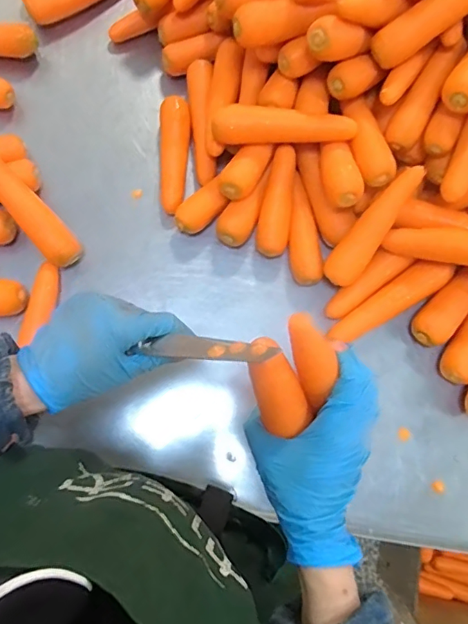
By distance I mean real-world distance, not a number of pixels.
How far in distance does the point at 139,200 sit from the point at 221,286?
6.57 inches

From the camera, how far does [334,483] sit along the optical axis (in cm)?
37.4

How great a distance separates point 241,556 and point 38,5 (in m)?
0.78

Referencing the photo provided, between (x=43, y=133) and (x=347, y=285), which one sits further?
(x=43, y=133)

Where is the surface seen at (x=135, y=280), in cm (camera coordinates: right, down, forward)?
(-13.1, -4.1, 63.6)

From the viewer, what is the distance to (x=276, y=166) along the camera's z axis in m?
0.62

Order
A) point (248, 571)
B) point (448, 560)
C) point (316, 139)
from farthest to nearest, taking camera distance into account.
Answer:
point (448, 560) > point (316, 139) > point (248, 571)

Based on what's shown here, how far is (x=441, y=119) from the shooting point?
1.915 feet

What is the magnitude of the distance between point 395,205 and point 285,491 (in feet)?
1.20

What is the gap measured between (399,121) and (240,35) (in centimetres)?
21.8

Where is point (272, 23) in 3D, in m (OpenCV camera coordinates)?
(0.045, -0.340, 0.559)

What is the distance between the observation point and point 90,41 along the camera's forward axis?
722 mm

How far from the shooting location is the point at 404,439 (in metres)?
0.61

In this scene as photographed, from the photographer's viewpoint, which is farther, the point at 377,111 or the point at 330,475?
the point at 377,111

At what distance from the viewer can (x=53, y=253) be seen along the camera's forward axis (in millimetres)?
601

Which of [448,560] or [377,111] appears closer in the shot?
[377,111]

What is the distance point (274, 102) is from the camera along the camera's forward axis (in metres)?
0.59

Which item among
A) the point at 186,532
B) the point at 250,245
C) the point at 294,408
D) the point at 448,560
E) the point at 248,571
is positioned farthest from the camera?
the point at 448,560

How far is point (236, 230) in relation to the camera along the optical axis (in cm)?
62.0

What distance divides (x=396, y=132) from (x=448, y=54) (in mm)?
110

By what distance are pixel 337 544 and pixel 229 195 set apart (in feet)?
1.31

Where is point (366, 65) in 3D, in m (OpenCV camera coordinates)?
(0.158, -0.296, 0.575)

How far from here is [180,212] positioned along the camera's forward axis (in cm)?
62.4
